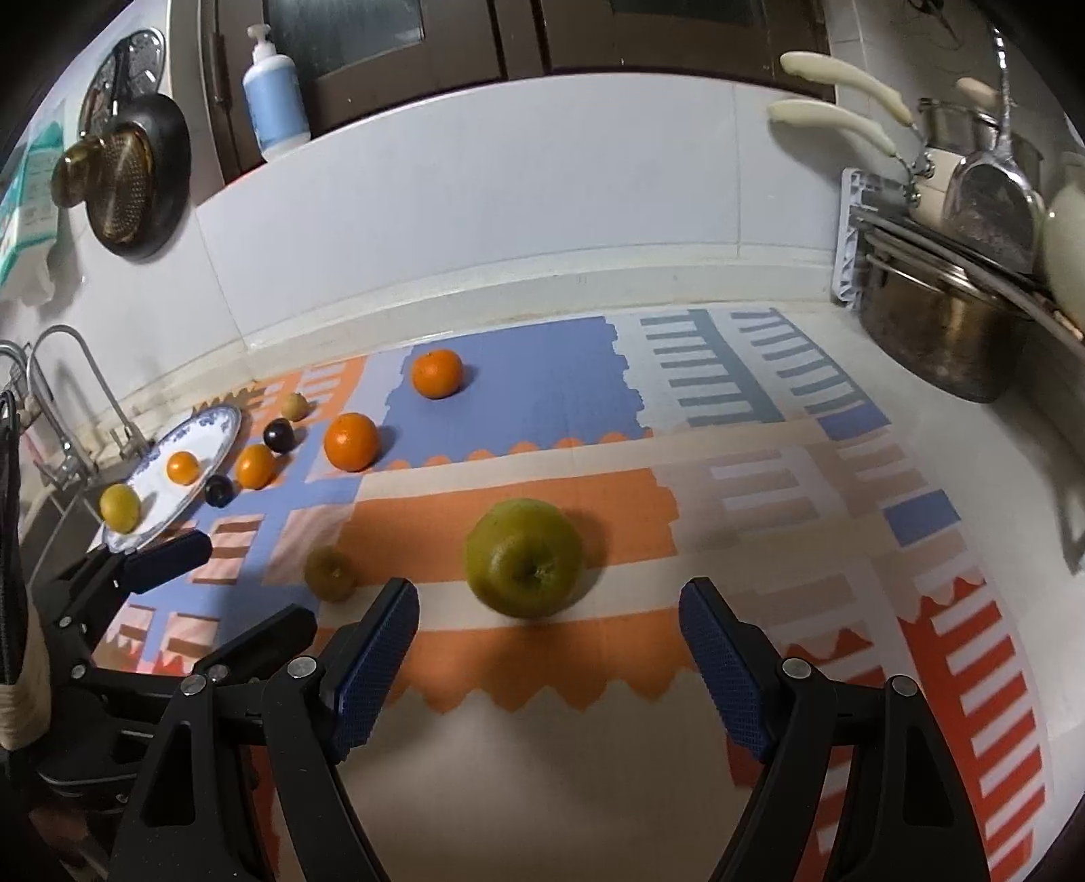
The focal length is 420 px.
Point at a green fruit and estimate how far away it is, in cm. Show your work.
Position in the image: (525, 552)
Endpoints: (464, 558), (582, 558)
Apparent span = 582 − 464 = 118 px
Real span ≈ 4.6 cm
Depth = focal length × real span / apparent span = 420 × 4.6 / 118 = 16.4 cm
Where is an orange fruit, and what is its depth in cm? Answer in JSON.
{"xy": [352, 442], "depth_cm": 24.9}
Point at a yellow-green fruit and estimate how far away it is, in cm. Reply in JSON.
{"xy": [329, 570], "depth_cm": 17.8}
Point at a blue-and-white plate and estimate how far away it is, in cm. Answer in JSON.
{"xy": [209, 433], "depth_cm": 34.6}
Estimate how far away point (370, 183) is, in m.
0.308
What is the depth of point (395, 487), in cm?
24.6
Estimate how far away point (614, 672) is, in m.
0.150
